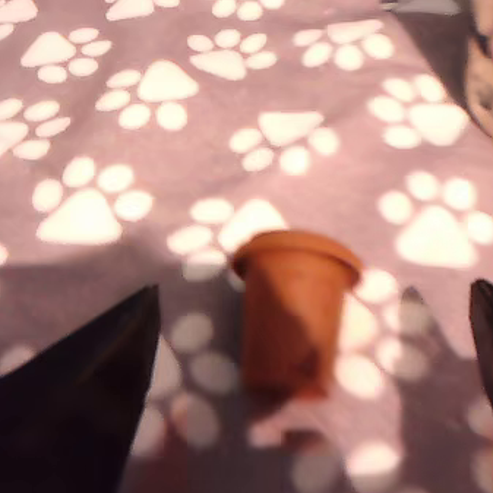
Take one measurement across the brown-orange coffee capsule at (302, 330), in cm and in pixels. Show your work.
Real size ≈ 3.7 cm
Edges: (292, 229), (310, 398)
Apparent size = √((310 − 292)² + (398 − 229)²) = 170 px
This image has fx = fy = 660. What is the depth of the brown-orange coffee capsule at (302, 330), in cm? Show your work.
Distance from the camera = focal length × real size ÷ apparent size = 660 × 3.7 ÷ 170 = 14.4 cm
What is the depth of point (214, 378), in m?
0.149
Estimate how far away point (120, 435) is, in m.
0.107
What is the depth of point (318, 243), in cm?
14.5
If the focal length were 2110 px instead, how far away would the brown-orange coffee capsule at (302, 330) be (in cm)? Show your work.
Distance from the camera = focal length × real size ÷ apparent size = 2110 × 3.7 ÷ 170 = 45.9 cm
